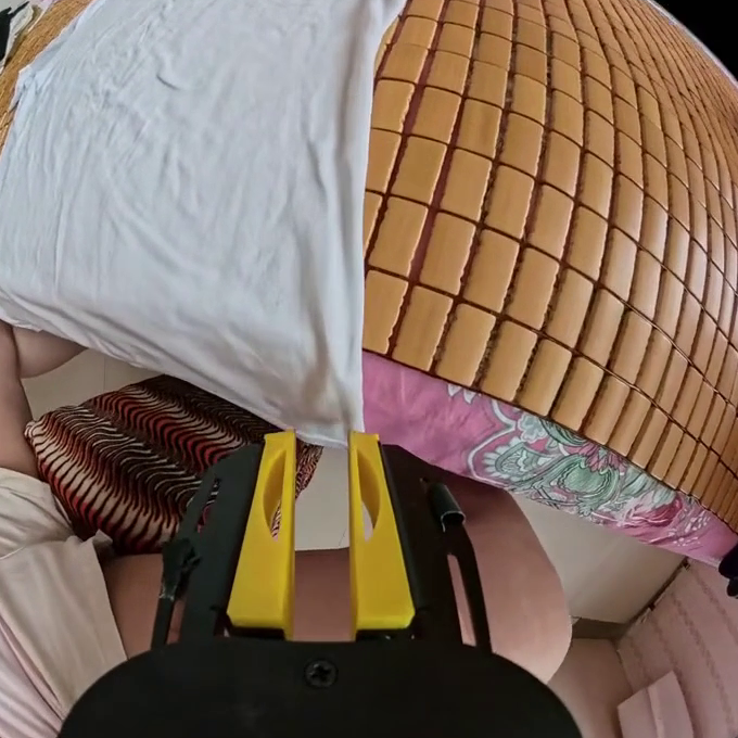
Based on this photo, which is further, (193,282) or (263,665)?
(193,282)

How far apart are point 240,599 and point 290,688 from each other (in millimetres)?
24

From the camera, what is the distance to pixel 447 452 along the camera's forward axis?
0.176m

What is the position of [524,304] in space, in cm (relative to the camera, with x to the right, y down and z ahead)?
(7.7, -3.4, 14.3)

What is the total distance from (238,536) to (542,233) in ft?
0.594

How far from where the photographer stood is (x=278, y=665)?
1.30 inches

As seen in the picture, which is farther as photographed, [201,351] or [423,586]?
[201,351]

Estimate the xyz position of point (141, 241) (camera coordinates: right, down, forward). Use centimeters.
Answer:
(-13.5, -8.8, 15.0)

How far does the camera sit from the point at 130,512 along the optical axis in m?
0.195

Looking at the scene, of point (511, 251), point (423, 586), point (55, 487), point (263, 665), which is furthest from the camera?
point (55, 487)

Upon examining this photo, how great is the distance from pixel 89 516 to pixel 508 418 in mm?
363

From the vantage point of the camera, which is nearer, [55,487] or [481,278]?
[481,278]

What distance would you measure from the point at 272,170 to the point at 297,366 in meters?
0.109

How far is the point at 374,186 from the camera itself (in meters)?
0.141

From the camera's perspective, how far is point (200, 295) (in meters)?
0.154

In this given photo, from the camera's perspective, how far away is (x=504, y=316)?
146 millimetres

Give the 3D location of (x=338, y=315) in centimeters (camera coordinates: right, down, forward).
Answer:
(-1.5, -2.7, 15.0)

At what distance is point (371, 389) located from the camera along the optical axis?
0.162m

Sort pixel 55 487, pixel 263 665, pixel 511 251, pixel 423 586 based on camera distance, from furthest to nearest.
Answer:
pixel 55 487 → pixel 511 251 → pixel 423 586 → pixel 263 665

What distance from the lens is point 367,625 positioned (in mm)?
48

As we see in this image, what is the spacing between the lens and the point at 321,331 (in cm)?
15.2

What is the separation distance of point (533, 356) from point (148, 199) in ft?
0.789

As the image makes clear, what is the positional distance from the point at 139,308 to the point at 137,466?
182 mm
